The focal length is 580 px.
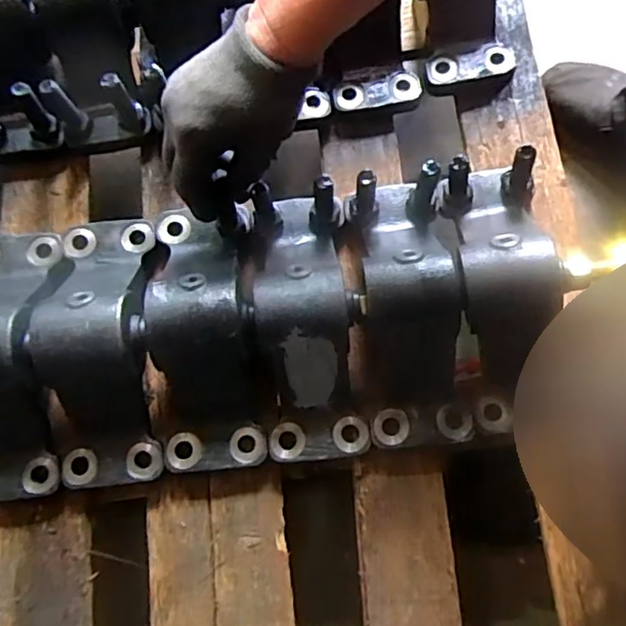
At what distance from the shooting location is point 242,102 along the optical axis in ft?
1.268

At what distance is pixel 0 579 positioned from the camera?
0.466 meters

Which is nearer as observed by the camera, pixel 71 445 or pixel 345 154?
pixel 71 445

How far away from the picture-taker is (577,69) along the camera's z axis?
0.654 meters

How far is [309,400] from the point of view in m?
0.471

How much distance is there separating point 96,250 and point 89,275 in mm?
35

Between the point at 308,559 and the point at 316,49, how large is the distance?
1.544 ft

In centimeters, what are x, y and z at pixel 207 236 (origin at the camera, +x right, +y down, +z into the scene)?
(-9.2, -6.7, 50.9)

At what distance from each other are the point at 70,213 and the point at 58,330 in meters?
0.163

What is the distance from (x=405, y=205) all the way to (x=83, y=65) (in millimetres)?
338

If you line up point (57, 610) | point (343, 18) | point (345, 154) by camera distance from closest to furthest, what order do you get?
point (343, 18) → point (57, 610) → point (345, 154)

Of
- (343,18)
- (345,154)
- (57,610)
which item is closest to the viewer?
(343,18)

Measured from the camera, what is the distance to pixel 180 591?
18.20 inches

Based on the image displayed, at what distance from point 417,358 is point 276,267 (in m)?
0.138

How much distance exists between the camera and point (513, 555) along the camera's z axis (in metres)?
0.579

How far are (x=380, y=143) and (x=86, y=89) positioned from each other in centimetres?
29.5

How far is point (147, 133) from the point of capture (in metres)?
0.541

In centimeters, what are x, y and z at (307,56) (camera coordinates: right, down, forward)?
(-0.3, -16.8, 38.1)

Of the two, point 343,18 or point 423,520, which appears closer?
point 343,18

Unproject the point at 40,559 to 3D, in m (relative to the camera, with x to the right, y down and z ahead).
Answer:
(-0.220, 0.199, 0.470)

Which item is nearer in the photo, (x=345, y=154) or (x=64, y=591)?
(x=64, y=591)

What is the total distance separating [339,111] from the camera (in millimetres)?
542

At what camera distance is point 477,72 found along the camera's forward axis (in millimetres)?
537
